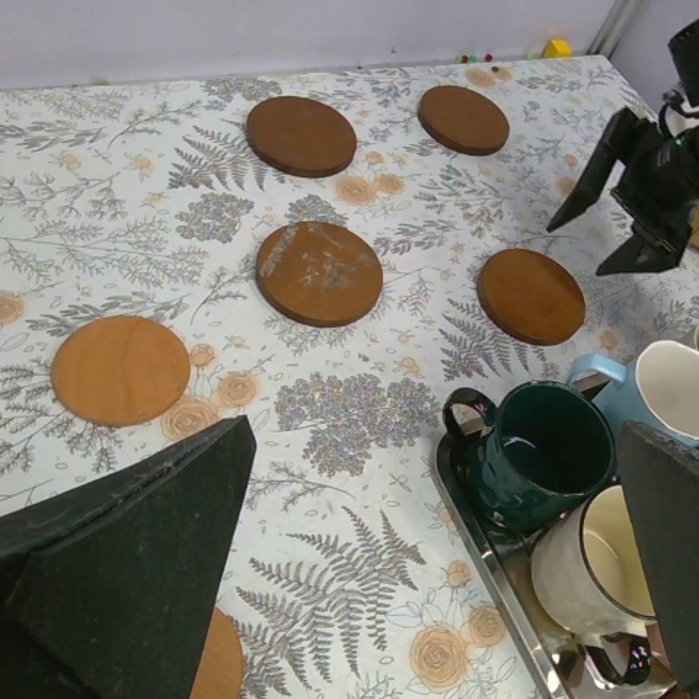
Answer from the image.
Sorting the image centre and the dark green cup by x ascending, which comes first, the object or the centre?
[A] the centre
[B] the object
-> [A]
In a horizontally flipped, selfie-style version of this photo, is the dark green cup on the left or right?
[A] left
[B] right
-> [A]
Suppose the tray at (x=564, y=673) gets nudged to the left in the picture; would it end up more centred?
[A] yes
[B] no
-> [A]
